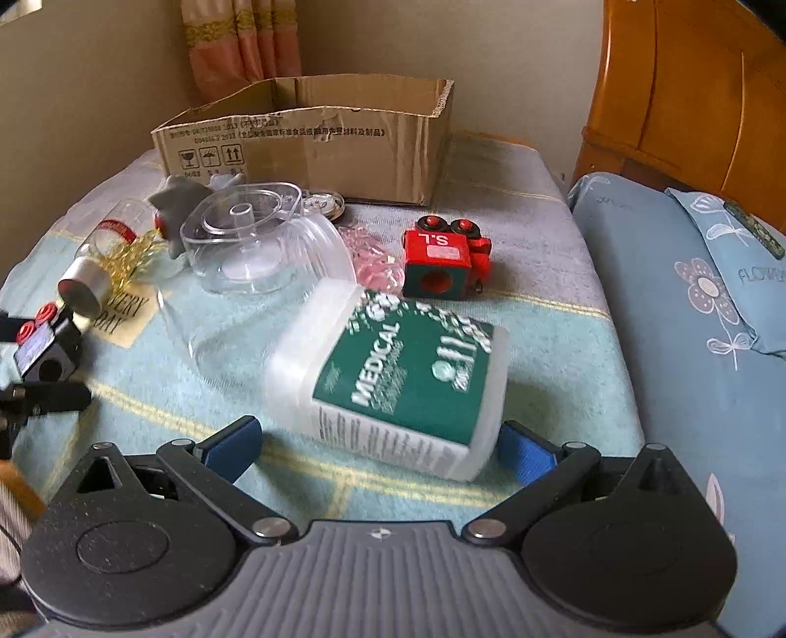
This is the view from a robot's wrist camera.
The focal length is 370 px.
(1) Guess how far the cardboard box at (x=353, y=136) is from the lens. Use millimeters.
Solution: Roughly 235 millimeters from the viewpoint.
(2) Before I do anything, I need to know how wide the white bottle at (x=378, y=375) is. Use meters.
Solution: Best guess: 0.082 meters.
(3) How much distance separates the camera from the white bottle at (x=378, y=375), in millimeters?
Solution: It's about 122 millimeters away.
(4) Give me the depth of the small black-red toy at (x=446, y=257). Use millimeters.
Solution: I'd say 191 millimeters.
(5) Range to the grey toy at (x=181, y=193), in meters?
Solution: 0.210 meters.
